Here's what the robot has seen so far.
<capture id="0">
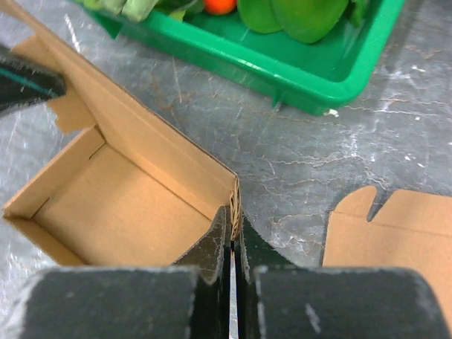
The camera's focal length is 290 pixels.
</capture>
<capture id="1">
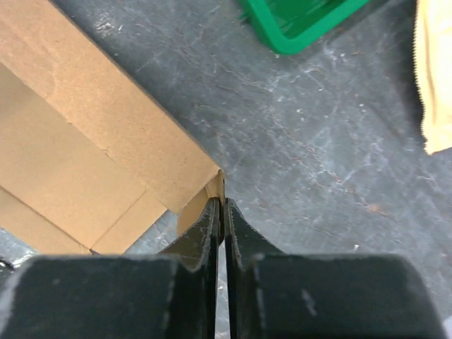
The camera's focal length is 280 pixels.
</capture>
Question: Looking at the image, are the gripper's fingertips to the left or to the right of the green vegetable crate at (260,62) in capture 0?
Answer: left

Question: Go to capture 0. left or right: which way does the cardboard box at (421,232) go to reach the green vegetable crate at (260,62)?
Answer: left

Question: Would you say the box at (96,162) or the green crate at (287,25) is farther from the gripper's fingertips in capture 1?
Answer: green crate

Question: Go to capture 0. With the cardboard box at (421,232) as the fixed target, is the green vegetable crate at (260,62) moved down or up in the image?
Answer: down

